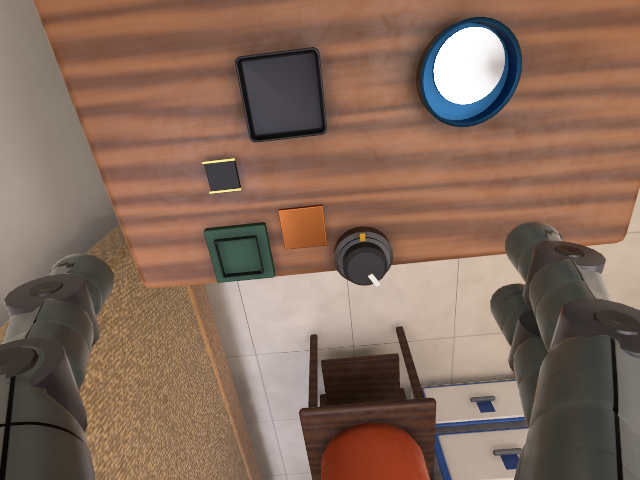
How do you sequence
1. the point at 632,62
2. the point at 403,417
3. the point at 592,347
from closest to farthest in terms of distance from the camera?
the point at 592,347 < the point at 632,62 < the point at 403,417

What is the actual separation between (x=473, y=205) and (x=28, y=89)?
3.547ft

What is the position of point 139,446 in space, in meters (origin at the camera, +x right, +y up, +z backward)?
(-0.442, -0.506, -0.917)

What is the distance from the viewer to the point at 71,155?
1059 millimetres

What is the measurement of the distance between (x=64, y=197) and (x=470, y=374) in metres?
1.952

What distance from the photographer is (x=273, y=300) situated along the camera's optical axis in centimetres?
175.4

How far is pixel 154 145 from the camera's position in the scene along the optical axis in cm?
65.4

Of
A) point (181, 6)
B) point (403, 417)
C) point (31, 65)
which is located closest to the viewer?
point (181, 6)

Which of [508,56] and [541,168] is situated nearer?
[508,56]

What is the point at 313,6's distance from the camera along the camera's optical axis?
56.2 cm

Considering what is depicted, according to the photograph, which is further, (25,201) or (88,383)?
(25,201)

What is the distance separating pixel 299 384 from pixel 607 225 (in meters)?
1.647

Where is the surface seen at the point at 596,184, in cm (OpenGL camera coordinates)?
(50.9, 10.2, -69.0)

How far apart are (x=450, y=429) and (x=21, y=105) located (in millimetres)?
1988

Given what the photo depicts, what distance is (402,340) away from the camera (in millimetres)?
1731

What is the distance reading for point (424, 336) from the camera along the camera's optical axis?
73.09 inches

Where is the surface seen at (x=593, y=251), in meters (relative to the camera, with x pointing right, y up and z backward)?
(0.072, -0.003, -0.099)

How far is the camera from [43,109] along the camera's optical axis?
97.1 centimetres

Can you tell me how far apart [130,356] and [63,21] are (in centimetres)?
71.3

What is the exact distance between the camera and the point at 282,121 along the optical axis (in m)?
0.632

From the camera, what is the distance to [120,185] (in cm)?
68.6

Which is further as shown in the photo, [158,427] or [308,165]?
[158,427]

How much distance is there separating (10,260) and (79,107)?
438 mm
